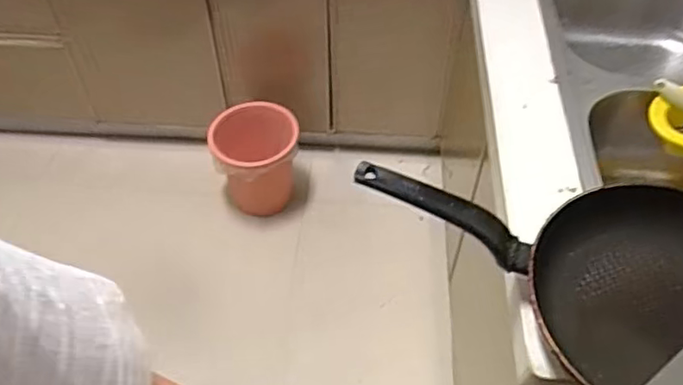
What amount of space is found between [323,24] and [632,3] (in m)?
0.73

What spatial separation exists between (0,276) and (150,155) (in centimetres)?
166.3

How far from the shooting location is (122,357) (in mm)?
291

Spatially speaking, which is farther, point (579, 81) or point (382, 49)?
point (382, 49)

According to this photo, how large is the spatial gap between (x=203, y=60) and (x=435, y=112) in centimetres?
65.9

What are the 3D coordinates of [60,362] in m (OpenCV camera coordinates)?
(-0.121, 0.073, 0.253)

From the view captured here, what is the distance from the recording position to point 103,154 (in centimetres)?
185.0

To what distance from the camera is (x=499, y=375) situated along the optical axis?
1.42 meters

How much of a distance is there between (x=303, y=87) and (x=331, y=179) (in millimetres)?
288

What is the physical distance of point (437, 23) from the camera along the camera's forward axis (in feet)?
4.74

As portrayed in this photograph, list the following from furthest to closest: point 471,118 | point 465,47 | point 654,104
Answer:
point 471,118 > point 465,47 > point 654,104

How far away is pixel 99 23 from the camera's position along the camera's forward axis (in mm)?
1545

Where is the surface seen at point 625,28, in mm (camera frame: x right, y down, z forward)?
(550, -318, 1136)

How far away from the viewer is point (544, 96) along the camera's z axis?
0.82 m

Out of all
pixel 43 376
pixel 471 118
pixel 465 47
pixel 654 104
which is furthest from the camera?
pixel 471 118

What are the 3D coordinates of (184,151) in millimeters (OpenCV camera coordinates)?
(-486, -127, 1821)

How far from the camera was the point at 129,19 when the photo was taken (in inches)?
60.02

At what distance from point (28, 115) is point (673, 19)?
171.2cm

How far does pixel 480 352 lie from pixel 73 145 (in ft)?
4.47

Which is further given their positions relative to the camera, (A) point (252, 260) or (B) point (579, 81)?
(A) point (252, 260)

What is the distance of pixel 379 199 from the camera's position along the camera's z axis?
1.73m

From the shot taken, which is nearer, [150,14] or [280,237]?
[150,14]

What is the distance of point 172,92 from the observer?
1686mm
